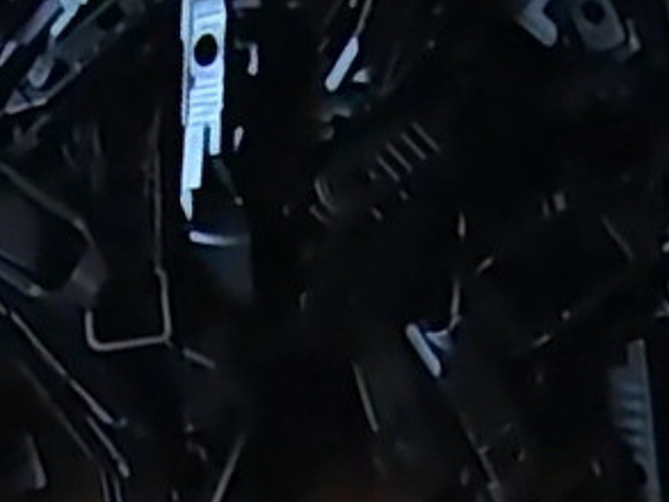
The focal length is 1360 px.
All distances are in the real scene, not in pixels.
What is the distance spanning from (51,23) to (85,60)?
19mm

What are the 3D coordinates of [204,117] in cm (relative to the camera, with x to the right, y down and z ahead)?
(-2.9, -3.0, 30.3)

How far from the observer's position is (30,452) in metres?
0.324

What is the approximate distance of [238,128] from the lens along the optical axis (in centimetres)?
30.3

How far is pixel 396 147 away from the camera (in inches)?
11.88

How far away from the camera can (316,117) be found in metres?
0.313

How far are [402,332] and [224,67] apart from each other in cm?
7.1

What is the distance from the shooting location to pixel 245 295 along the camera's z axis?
11.85 inches

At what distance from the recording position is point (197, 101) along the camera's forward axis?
0.998 ft

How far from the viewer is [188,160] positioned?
0.303 m

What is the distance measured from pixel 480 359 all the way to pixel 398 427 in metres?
0.024

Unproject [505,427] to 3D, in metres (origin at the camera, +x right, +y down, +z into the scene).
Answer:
(0.037, 0.039, 0.305)

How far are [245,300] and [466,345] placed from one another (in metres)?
0.049

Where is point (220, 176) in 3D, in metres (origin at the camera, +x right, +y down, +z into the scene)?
(-0.025, -0.017, 0.301)

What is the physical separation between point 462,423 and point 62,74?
121 mm

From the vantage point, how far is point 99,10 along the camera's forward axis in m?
0.319

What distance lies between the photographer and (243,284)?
300mm

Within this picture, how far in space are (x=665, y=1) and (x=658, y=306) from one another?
0.225 feet
